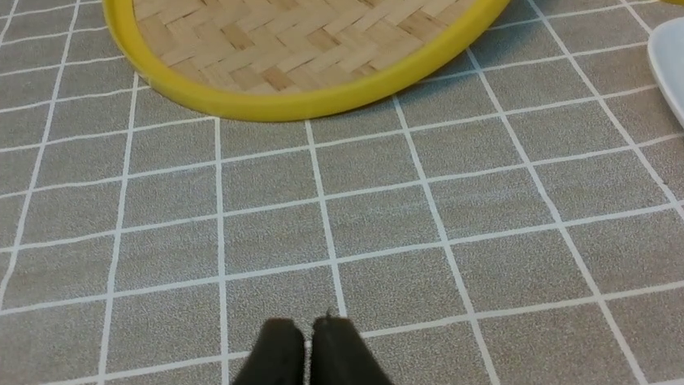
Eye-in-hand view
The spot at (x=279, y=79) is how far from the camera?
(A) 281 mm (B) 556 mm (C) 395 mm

C

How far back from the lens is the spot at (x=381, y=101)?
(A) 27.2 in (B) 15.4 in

B

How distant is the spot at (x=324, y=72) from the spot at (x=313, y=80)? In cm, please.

0.8 cm

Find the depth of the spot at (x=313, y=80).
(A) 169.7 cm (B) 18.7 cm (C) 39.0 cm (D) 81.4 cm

C

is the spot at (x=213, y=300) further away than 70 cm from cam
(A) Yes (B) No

B

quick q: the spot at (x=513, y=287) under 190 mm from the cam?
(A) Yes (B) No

B

